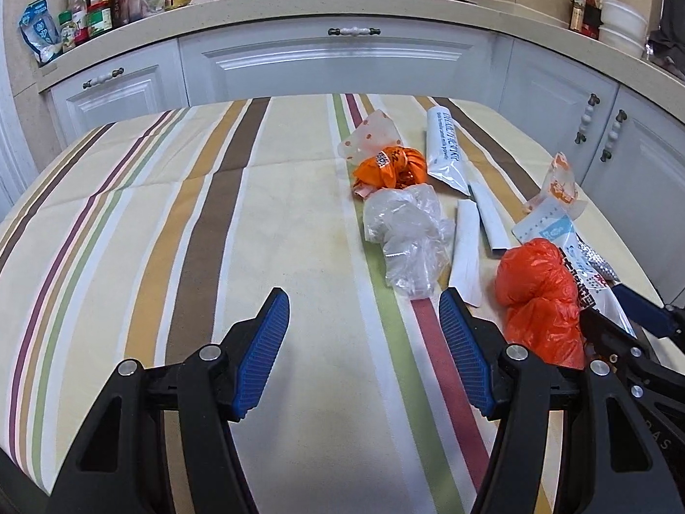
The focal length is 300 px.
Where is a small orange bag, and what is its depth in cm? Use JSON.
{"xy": [398, 167], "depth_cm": 22.0}
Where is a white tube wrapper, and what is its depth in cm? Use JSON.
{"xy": [465, 274], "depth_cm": 17.4}
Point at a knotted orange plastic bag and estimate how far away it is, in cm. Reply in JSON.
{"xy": [533, 283], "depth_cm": 13.5}
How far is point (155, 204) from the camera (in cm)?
22.3
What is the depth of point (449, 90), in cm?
76.2
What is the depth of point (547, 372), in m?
0.06
